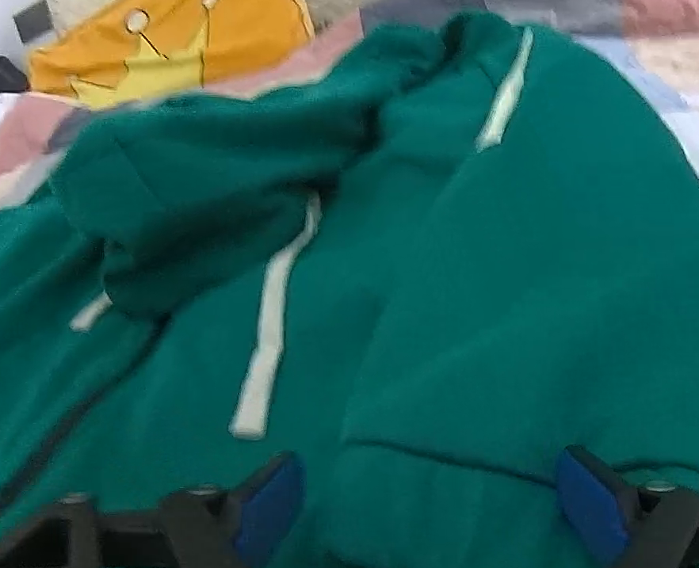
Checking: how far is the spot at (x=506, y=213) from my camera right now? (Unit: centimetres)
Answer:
24.0 cm from the camera.
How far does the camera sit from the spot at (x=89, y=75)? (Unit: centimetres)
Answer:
Its depth is about 96.5 cm.
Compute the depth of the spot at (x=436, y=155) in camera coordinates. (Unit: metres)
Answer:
About 0.317 m from the camera.
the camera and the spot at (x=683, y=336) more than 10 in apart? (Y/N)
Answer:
N.
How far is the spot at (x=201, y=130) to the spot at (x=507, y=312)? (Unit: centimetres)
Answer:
They're about 21.0 cm apart.
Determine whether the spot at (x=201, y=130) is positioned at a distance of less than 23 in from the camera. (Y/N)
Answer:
Y.
